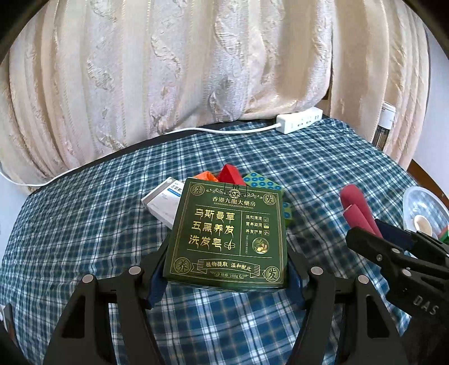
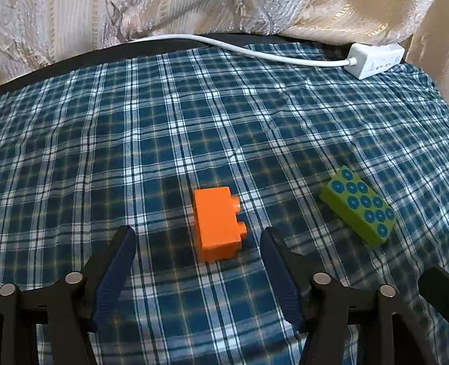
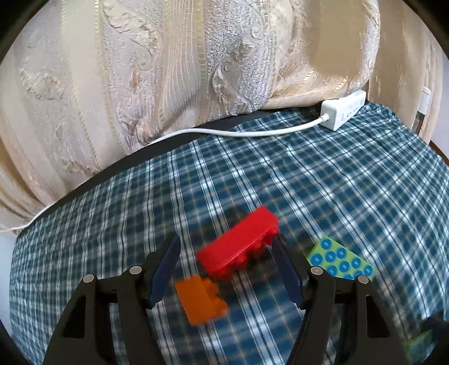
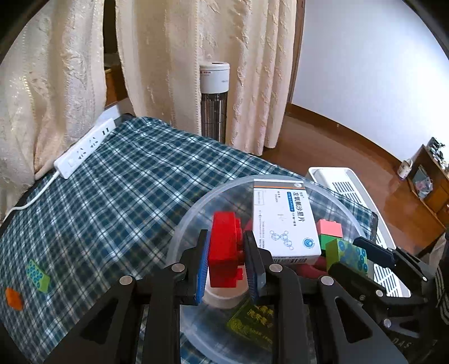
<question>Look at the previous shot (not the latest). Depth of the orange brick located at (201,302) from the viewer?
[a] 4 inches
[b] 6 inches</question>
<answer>[a]</answer>
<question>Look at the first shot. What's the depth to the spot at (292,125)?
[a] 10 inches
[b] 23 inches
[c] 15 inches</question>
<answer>[c]</answer>
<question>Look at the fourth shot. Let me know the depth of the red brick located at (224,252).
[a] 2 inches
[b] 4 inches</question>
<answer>[b]</answer>
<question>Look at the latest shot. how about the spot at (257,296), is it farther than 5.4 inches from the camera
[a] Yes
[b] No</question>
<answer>[b]</answer>
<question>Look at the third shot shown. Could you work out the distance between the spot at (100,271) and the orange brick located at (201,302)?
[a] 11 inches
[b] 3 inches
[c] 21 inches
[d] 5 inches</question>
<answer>[d]</answer>
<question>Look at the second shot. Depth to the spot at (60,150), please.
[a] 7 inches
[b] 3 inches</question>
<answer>[a]</answer>
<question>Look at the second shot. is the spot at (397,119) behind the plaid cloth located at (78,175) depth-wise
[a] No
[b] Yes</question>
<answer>[b]</answer>
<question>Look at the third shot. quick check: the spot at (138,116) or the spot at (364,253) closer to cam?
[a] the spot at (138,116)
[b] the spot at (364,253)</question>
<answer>[b]</answer>
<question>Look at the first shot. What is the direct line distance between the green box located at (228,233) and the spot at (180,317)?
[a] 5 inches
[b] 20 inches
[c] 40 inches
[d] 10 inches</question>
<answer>[a]</answer>
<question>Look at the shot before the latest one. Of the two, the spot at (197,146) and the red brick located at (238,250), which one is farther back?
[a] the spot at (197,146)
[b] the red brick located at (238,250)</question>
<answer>[a]</answer>
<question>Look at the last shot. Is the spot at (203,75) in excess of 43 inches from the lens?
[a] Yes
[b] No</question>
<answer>[b]</answer>
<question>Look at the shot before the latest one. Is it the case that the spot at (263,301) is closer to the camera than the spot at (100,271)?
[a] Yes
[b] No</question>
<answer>[a]</answer>
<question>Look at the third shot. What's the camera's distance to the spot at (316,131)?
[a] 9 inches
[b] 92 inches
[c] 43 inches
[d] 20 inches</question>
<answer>[a]</answer>
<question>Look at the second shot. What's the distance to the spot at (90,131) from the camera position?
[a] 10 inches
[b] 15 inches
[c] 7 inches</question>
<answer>[c]</answer>
